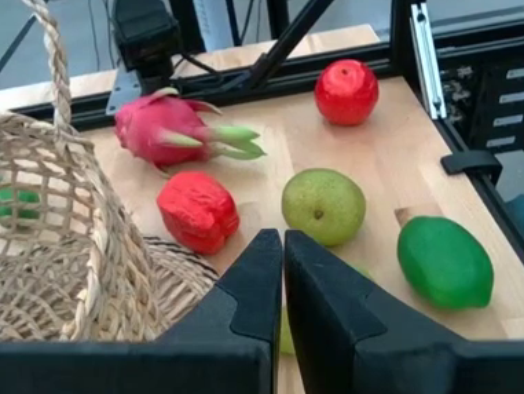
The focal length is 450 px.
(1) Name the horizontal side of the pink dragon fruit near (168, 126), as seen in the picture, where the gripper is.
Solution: right
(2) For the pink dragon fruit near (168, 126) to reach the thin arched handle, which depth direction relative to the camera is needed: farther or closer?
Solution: closer
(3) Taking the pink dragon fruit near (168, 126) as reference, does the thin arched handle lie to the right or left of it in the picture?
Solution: left
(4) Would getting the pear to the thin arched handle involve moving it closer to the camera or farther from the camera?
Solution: closer
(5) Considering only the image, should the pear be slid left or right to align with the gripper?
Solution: left
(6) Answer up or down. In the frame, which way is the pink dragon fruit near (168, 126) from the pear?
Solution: up
